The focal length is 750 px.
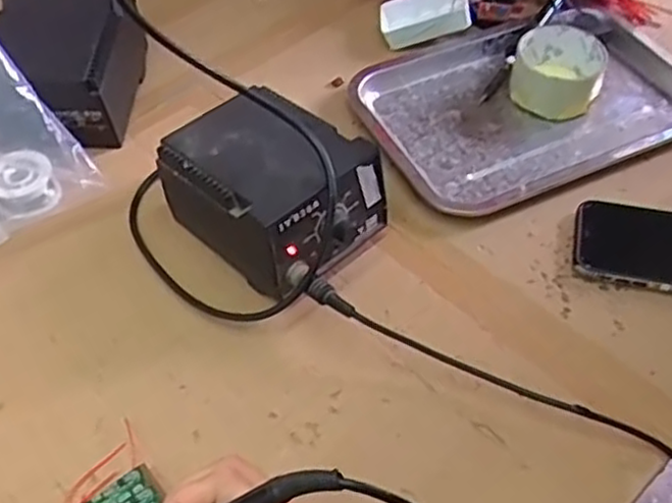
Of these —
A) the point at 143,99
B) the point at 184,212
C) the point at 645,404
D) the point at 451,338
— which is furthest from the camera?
the point at 143,99

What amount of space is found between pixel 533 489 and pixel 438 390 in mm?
90

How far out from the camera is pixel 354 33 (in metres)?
0.769

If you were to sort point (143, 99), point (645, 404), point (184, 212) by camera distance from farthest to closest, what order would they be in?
point (143, 99), point (184, 212), point (645, 404)

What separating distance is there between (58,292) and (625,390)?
43.0cm

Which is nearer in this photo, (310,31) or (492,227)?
(492,227)

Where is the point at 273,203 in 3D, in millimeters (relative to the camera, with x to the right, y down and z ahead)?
(-42, -33, 517)

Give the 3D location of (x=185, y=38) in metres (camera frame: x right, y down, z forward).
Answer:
(-0.162, -0.230, 0.823)

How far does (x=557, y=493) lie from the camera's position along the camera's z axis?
0.469 m

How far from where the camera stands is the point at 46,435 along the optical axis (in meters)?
0.514

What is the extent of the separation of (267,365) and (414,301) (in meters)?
0.120

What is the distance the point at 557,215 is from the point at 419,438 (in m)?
0.236

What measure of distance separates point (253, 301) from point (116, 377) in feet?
0.365

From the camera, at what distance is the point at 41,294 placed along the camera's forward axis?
594mm

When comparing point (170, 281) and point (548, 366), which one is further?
point (170, 281)

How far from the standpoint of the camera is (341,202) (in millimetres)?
553

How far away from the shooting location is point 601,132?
2.150 feet

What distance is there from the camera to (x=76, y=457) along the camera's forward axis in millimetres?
502

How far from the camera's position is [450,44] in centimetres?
76.7

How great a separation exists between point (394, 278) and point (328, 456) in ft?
0.484

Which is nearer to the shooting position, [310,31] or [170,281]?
[170,281]

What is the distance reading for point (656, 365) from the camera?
0.523 metres

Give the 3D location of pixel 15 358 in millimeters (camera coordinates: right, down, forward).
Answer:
(-234, 79, 557)
